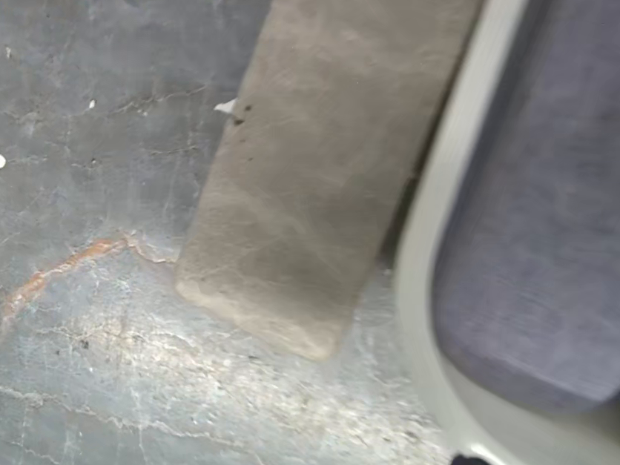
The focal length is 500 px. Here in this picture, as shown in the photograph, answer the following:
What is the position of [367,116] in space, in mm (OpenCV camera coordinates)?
(18, -37, 176)

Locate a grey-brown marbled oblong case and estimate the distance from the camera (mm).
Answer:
(343,98), 176 mm

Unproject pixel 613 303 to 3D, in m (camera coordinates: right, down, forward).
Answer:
(0.087, 0.019, 0.173)

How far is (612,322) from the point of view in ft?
0.570

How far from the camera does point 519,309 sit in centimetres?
17.4

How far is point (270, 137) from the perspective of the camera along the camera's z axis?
177 mm

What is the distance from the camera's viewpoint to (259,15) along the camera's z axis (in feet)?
0.678

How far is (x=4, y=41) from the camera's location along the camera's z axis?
8.20 inches

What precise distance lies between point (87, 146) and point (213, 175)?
0.247 ft

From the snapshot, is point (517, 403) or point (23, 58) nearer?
point (517, 403)

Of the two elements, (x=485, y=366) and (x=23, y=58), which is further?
(x=23, y=58)

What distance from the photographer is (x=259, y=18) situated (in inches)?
8.14

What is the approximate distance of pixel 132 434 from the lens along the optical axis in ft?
0.731

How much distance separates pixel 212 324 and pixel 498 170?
0.409 ft

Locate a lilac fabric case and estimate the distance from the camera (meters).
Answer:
(609,160), 0.168 meters

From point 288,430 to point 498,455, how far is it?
0.100 metres

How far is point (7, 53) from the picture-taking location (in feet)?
0.685

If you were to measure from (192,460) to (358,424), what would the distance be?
75mm

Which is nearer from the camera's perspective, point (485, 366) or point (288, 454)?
point (485, 366)
